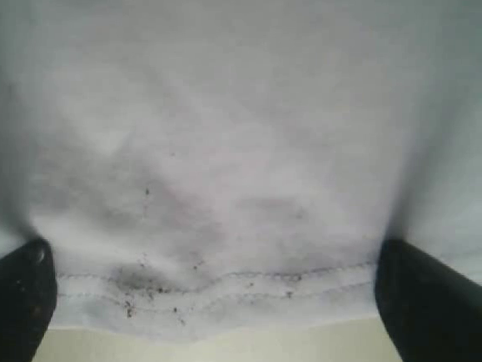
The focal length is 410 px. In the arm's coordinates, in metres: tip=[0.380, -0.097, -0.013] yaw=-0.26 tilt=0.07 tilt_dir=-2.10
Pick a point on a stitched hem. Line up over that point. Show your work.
Stitched hem: pixel (216, 294)
Going straight down, the gripper lands at: (219, 267)
Gap right in the picture ≈ -0.001 m
Gap up in the picture ≈ -0.009 m
Picture right, in the arm's axes = (cos(yaw), sin(yaw)) = (cos(-0.26), sin(-0.26)) = (0.966, -0.257)
Picture up, in the arm's axes = (-sin(yaw), cos(yaw)) = (0.257, 0.966)
Move = gap right × picture right + gap up × picture up = -0.001 × (0.966, -0.257) + (-0.009) × (0.257, 0.966) = (-0.003, -0.008) m
Target = tip + move = (0.380, -0.097) + (-0.003, -0.008) = (0.377, -0.105) m
Length of the move = √((-0.003)² + (-0.008)²) = 0.009 m
Lined up before moving (within 0.02 m)? 0.009 < 0.02, so yes
